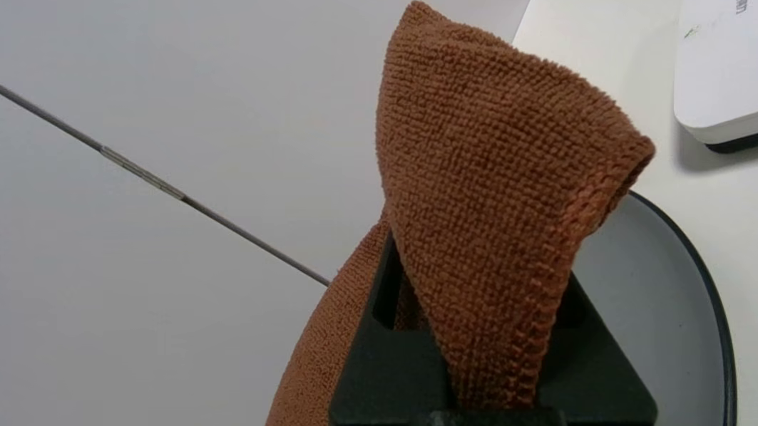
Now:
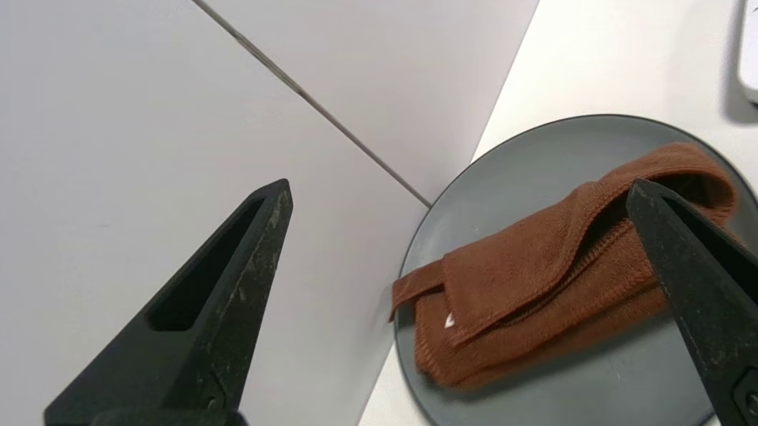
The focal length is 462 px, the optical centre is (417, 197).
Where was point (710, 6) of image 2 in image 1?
[656, 45]
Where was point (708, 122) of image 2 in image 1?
[662, 176]
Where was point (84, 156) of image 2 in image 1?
out of view
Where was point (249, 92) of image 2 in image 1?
[117, 205]
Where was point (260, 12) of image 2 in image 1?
[129, 122]
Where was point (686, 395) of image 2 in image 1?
out of view
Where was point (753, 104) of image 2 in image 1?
[707, 146]
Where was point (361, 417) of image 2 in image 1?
out of view
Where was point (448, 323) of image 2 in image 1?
out of view
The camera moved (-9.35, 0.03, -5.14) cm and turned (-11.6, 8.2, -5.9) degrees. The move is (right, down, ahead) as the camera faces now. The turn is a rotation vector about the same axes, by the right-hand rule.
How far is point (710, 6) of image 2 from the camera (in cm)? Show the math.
Match in image 1: (656, 45)
Lens distortion: small
With the camera's turn undone = (656, 45) rotated by (11.6, -8.2, 5.9) degrees = (612, -30)
Parallax in x = 612 - 710 = -98 px
Pixels from centre = 612 - 417 = 195 px
Depth = (focal length × move right - pixels from centre × move ahead) / parallax = (462 × (-9.35) - 195 × (-5.14)) / (-98) = (-4319.7 - (-1002.3)) / (-98) = -3317.4 / (-98) = 33.9 cm
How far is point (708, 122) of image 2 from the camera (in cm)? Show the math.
Match in image 1: (662, 176)
Lens distortion: small
With the camera's turn undone = (662, 176) rotated by (11.6, -8.2, 5.9) degrees = (593, 106)
Parallax in x = 593 - 708 = -115 px
Pixels from centre = 593 - 417 = 176 px
Depth = (focal length × move right - pixels from centre × move ahead) / parallax = (462 × (-9.35) - 176 × (-5.14)) / (-115) = (-4319.7 - (-904.64)) / (-115) = -3415.06 / (-115) = 29.7 cm
